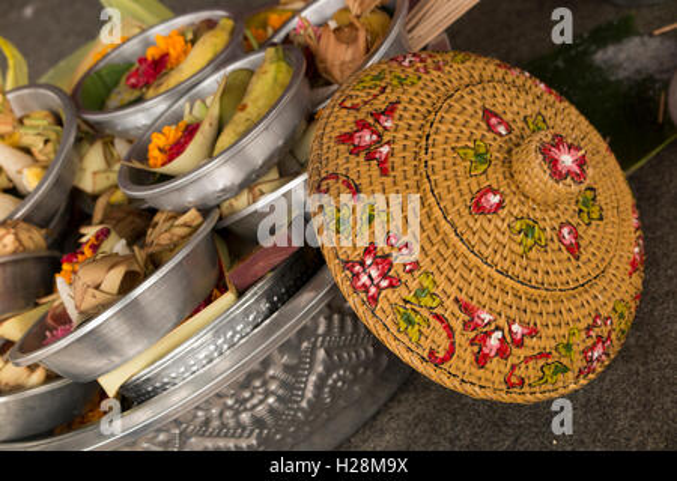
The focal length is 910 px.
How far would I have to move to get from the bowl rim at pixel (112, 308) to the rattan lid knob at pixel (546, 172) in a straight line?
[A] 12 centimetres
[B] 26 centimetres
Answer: B
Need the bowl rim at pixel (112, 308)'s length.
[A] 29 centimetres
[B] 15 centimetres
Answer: B
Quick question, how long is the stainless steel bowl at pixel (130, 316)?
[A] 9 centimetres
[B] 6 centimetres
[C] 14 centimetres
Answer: C
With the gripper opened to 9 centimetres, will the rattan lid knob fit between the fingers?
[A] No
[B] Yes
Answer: B
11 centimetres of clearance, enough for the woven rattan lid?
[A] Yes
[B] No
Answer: B
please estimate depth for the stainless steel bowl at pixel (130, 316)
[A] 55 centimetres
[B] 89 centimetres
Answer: A
